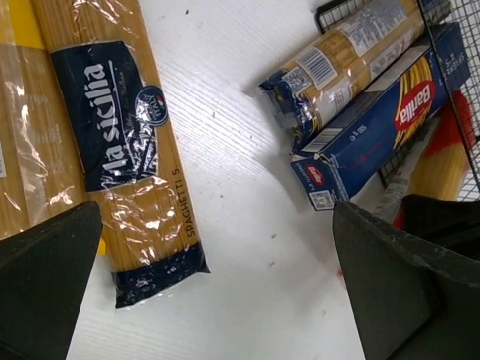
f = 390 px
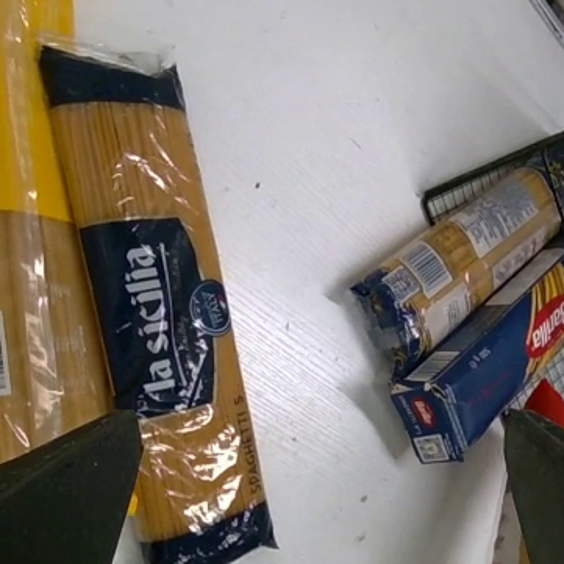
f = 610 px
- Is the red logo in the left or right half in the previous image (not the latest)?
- right
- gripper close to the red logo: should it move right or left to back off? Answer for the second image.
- left
